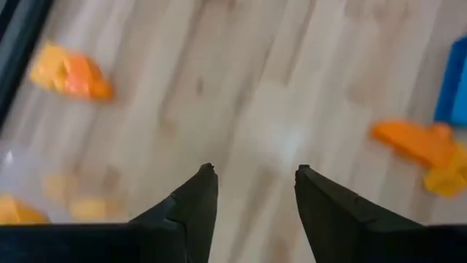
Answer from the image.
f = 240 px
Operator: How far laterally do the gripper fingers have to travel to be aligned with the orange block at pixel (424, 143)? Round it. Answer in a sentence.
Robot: The lateral offset of the orange block at pixel (424, 143) from the gripper fingertips is 10 in to the right.
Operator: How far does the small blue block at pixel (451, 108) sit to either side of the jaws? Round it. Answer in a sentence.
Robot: To be in line with the small blue block at pixel (451, 108), the fingertips should slide 11 in to the right.
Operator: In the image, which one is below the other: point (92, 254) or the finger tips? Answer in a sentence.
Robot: In the image, point (92, 254) is below the finger tips.
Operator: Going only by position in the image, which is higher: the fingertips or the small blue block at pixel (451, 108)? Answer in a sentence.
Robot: In the image, the small blue block at pixel (451, 108) appears higher than the fingertips.
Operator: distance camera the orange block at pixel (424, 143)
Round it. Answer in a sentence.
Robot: Along the camera's viewing axis, the orange block at pixel (424, 143) is 12 in out.
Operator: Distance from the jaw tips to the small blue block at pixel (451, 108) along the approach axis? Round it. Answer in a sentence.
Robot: Depth-wise, along the approach, the small blue block at pixel (451, 108) lies in front of the fingers by 9 in.
